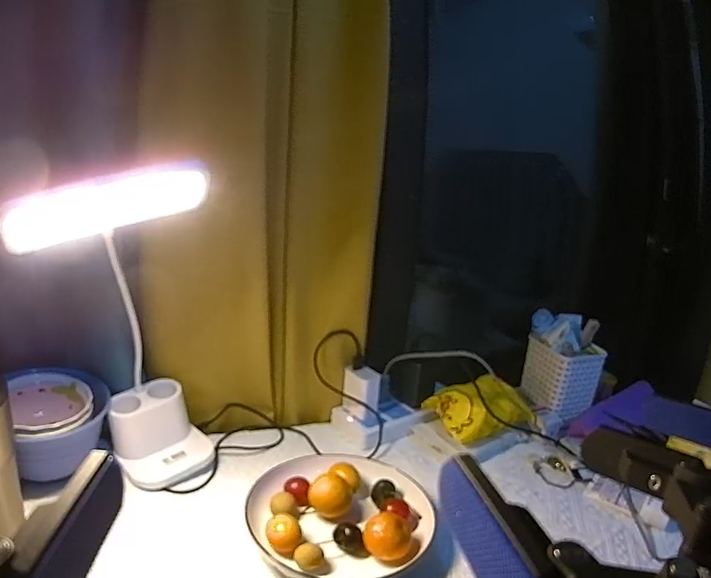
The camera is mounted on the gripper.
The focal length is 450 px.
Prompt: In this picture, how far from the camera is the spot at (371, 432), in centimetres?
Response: Approx. 52.1 cm

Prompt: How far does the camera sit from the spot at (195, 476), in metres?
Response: Approx. 0.426 m

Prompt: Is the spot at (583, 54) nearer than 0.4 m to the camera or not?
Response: No

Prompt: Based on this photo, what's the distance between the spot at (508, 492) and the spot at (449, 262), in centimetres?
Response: Approx. 35.7 cm

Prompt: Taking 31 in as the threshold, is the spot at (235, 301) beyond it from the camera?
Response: No

